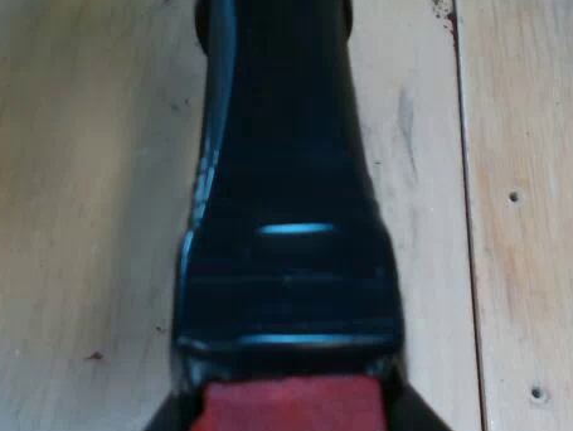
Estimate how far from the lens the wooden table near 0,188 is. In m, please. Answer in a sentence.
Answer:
The wooden table near 0,188 is at a depth of 0.268 m.
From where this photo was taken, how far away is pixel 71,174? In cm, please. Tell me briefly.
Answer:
Pixel 71,174 is at a depth of 27.2 cm.
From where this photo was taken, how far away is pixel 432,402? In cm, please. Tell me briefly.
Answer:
Looking through the camera, pixel 432,402 is about 23.8 cm away.
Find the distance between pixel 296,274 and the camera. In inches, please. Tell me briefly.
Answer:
The camera is separated from pixel 296,274 by 3.6 in.
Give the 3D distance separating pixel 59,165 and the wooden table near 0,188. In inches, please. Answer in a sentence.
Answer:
In the real scene, pixel 59,165 and the wooden table near 0,188 are separated by 0.9 in, point to point.
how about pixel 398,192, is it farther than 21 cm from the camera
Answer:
Yes.
